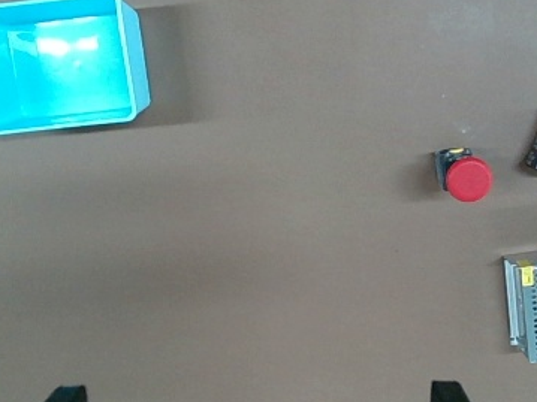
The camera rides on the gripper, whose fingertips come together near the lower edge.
Find the left/right offset of the red button at (468,178) relative to the tips of the gripper.
153 mm right.
Determine the vertical component, in the gripper camera image, of the red button at (468,178)'s offset from the gripper's pointing line.
33 mm up.
Estimate how far from the lens the red button at (468,178) is.
491 mm.
